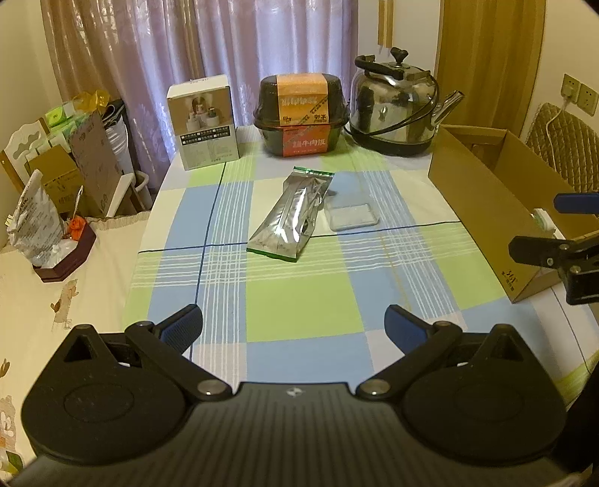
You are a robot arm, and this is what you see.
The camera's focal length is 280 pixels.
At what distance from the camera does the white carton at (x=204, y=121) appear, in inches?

20.9 in

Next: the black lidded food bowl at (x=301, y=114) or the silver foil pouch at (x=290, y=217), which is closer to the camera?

the silver foil pouch

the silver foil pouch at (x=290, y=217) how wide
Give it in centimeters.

7.0 cm

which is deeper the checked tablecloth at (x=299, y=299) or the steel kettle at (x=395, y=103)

the steel kettle

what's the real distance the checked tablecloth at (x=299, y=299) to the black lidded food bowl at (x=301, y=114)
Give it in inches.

14.6 in

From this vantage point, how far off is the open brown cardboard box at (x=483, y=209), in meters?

0.383 m

